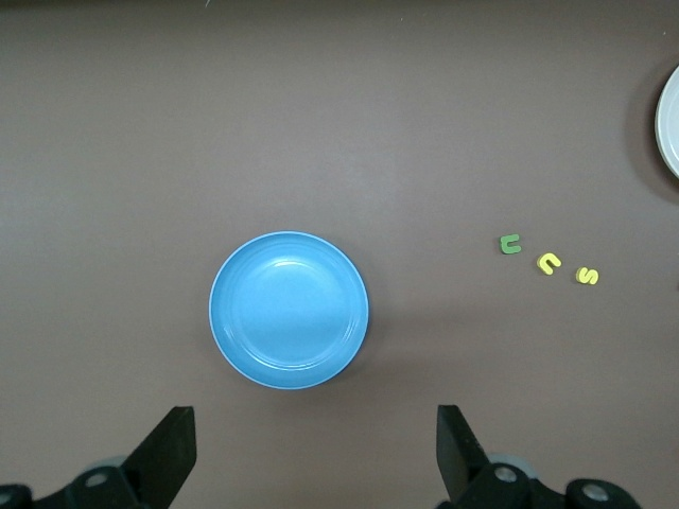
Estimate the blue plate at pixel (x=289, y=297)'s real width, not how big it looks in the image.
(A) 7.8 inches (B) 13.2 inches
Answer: A
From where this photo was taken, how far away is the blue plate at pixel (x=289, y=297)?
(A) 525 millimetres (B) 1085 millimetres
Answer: A
